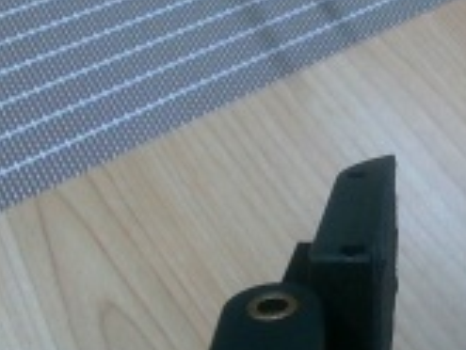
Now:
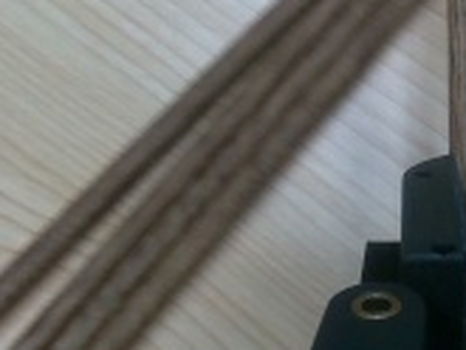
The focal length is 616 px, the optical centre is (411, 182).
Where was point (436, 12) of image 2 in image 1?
out of view
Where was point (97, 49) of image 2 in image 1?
hidden
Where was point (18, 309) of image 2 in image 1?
out of view
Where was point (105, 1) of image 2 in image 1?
hidden
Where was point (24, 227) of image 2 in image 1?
out of view
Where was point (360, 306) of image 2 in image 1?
on the gripper
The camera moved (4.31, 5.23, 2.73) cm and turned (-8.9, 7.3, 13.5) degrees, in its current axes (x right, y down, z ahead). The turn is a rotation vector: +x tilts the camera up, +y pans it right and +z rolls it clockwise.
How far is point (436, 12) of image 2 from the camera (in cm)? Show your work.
Match in image 1: out of view, so can't triangulate
Depth by eye: about 16.6 cm
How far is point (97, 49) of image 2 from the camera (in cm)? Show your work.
Match in image 1: hidden, so can't triangulate
Depth by eye: about 15.0 cm
